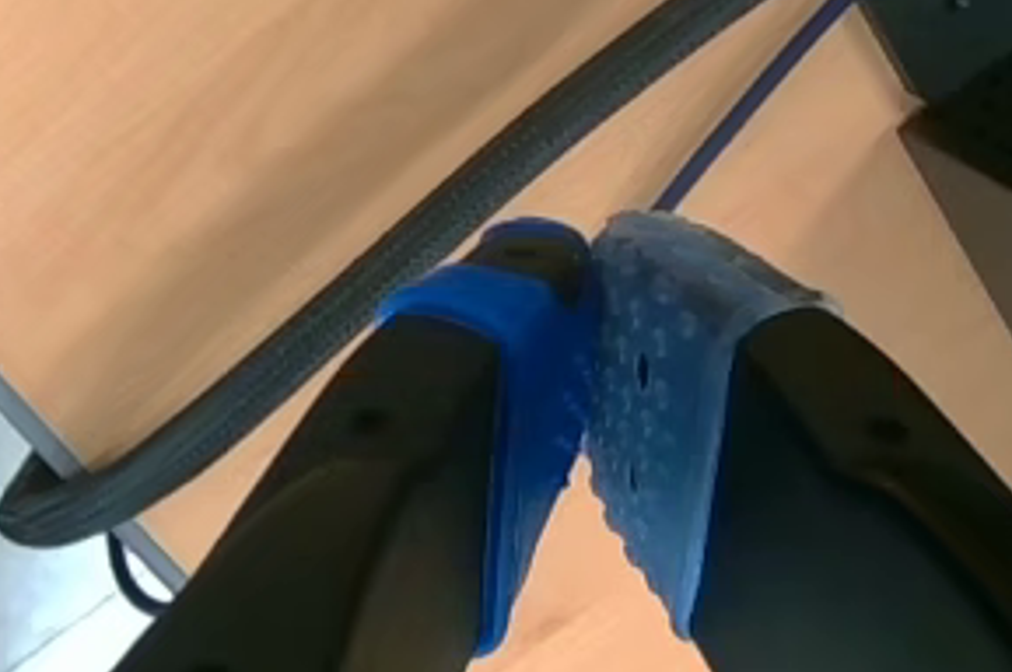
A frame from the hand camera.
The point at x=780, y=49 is 0 cm above the table.
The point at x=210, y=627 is 28 cm above the table.
